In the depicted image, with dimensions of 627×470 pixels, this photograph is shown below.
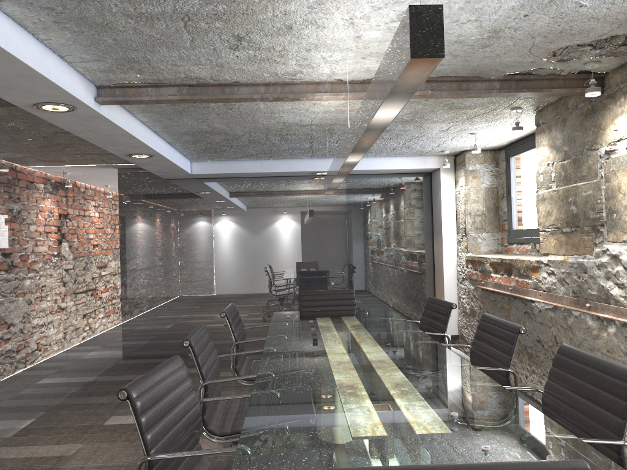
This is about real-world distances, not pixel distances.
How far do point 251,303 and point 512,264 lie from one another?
3.00 meters

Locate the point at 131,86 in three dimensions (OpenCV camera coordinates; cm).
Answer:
(-101, -82, 302)

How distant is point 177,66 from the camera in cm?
273

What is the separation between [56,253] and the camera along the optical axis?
4501mm

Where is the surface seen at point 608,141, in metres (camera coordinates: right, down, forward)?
(1.65, -0.53, 3.05)

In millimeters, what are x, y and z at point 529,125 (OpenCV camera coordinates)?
(1776, -897, 4455)

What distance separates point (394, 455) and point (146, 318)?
207 inches

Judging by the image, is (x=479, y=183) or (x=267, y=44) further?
(x=479, y=183)

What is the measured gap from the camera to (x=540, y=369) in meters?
3.95

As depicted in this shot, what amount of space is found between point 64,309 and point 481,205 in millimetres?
4077

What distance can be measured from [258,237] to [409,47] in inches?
204

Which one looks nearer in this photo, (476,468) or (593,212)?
(476,468)

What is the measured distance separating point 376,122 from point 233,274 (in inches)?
184

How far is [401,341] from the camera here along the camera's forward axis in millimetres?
2865

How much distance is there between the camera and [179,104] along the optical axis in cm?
347

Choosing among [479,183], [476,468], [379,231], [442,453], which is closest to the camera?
[476,468]

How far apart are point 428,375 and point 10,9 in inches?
83.2

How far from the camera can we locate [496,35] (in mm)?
2440

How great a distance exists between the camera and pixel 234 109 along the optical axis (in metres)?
3.63

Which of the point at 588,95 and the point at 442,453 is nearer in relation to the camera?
the point at 442,453

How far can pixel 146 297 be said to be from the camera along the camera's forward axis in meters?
6.17

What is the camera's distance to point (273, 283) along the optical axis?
622cm

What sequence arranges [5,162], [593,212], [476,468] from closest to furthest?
[476,468]
[593,212]
[5,162]
